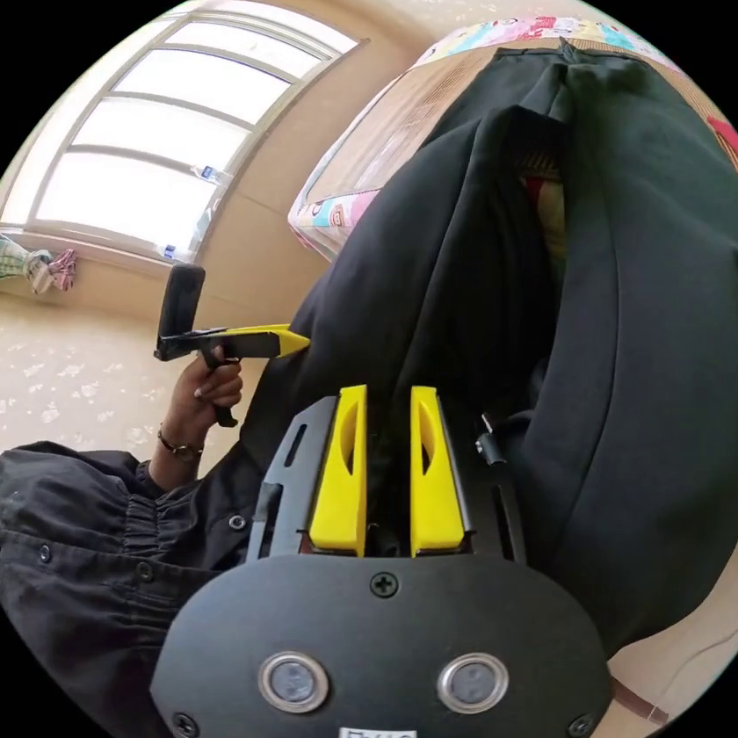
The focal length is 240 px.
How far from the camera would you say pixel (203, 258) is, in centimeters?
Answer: 108.9
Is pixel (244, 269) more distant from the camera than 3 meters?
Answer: no
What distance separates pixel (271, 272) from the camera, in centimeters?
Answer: 130.3
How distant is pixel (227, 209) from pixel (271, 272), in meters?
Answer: 0.435
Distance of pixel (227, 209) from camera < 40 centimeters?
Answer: no
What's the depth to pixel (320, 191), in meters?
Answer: 0.647
